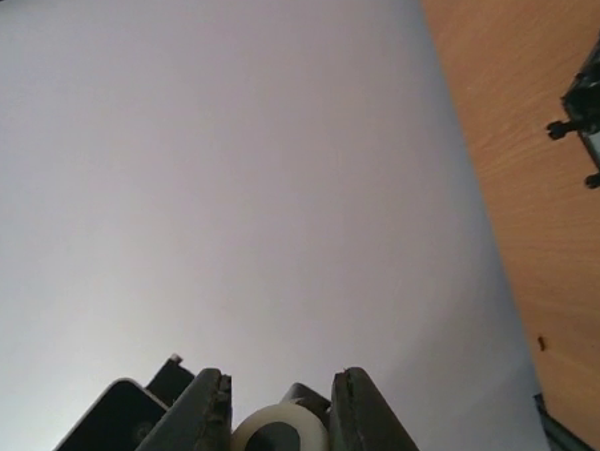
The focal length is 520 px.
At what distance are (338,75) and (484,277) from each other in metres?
0.316

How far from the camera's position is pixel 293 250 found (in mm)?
671

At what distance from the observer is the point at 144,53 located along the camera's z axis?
0.681m

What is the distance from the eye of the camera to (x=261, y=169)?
2.211ft

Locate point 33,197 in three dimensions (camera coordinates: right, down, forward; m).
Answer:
(-0.357, -0.037, 0.680)

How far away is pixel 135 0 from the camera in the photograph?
682 mm

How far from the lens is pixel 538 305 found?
0.543 meters

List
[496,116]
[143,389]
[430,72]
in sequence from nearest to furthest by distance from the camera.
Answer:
[143,389]
[496,116]
[430,72]

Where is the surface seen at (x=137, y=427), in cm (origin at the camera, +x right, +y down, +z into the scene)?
(-6.0, 7.4, 19.0)

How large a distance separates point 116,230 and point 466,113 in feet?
1.496

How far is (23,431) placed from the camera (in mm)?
675

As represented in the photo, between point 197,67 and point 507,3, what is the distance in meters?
0.405

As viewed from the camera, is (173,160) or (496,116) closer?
(496,116)

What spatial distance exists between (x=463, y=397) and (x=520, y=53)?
1.412ft

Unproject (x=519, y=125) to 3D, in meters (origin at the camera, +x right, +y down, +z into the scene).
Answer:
(0.190, -0.087, 0.455)

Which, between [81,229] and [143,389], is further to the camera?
[81,229]

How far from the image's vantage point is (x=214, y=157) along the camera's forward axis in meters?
0.676

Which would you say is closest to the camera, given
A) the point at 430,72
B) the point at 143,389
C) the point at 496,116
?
the point at 143,389

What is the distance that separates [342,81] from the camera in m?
0.671

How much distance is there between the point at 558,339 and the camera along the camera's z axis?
1.691 feet

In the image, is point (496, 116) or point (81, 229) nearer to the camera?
point (496, 116)

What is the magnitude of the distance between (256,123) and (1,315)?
0.424 metres

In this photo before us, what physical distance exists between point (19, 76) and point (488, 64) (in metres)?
0.594
